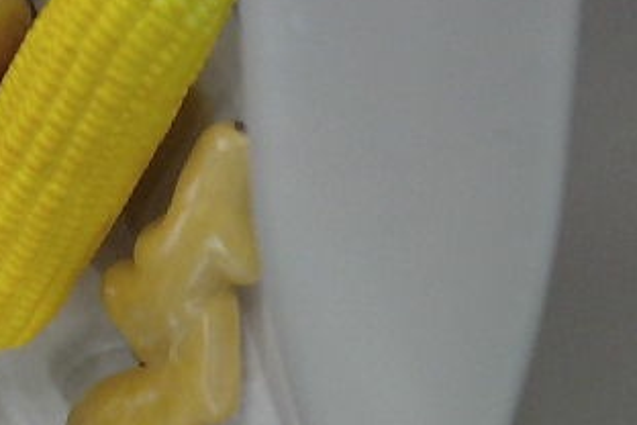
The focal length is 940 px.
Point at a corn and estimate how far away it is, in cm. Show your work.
Position in the image: (111, 58)
Endpoints: (6, 75), (151, 156)
Size in pixels = sqrt((151 - 6)^2 + (156 - 75)^2) = 166 px
Real size: about 4.9 cm
Depth = focal length * real size / size in pixels = 940 * 4.9 / 166 = 27.7 cm
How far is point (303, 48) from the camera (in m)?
0.107
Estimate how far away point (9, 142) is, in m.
0.289
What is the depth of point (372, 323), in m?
0.113
